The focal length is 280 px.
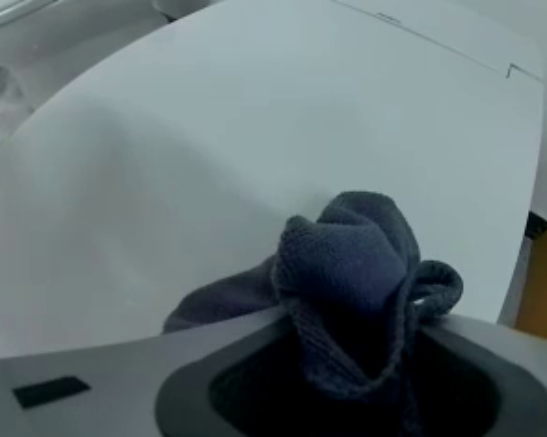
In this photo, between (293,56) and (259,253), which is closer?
(259,253)

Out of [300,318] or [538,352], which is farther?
[300,318]

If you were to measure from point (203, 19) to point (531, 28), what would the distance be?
577 mm

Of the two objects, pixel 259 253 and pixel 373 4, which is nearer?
pixel 259 253

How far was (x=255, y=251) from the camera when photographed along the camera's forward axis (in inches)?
5.79

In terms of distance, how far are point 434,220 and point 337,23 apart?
0.828 feet

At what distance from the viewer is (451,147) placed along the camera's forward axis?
0.553 feet

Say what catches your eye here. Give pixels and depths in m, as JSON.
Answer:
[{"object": "cloth", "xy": [350, 283], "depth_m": 0.088}]

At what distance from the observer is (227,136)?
7.31 inches

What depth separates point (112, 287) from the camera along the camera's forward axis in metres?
0.144

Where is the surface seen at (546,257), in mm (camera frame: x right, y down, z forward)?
(660, 132, 495)

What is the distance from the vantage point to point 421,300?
88mm

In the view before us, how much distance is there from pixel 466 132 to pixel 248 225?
17.5cm

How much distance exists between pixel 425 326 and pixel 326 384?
0.035 metres

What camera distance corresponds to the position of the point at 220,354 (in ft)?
0.256

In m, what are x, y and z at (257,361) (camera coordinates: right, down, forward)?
(-0.006, 0.040, 0.079)

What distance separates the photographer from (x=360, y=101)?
0.196 meters

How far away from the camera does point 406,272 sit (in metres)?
0.093
